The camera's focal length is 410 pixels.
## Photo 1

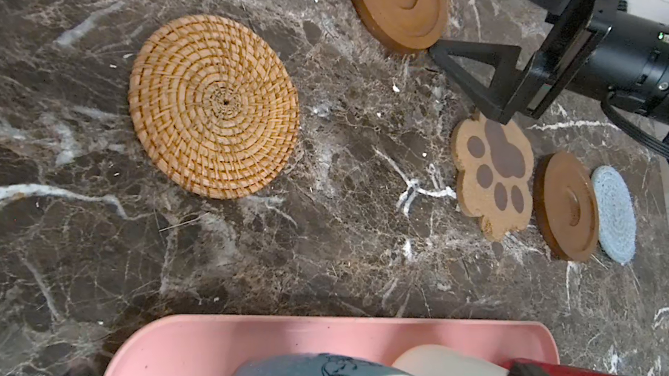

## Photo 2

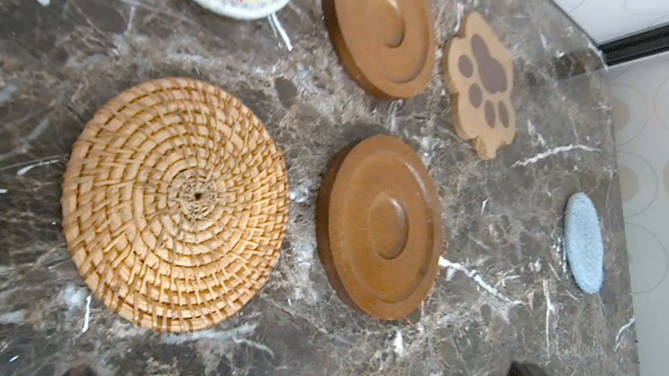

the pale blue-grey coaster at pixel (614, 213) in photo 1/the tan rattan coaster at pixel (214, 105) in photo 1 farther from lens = the pale blue-grey coaster
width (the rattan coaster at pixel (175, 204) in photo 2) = 104 millimetres
